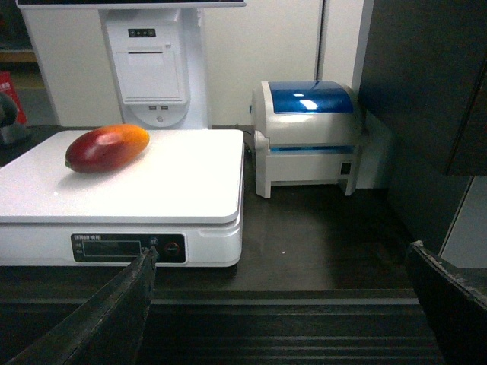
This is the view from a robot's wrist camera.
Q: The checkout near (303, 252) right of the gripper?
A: Yes
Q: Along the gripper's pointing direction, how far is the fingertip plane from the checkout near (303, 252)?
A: 9.6 in
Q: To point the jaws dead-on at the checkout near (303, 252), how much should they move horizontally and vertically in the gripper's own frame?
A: 2.6 in to the right, then 8.5 in down
